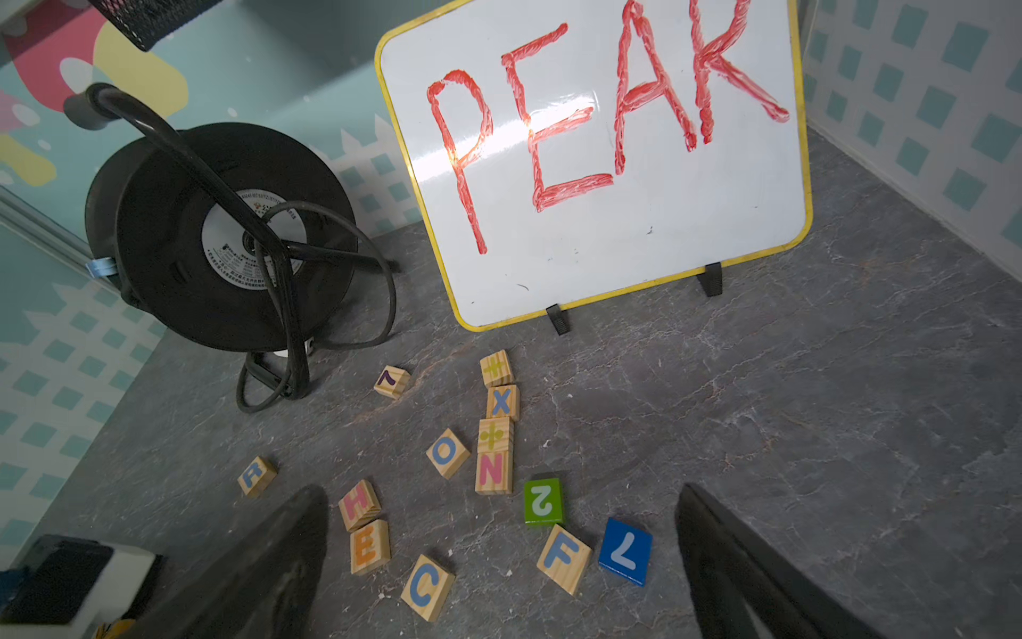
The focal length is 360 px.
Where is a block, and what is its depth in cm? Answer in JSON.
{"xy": [431, 582], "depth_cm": 27.6}
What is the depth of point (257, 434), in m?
0.46
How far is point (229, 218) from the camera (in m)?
0.38
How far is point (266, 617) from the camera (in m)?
0.07
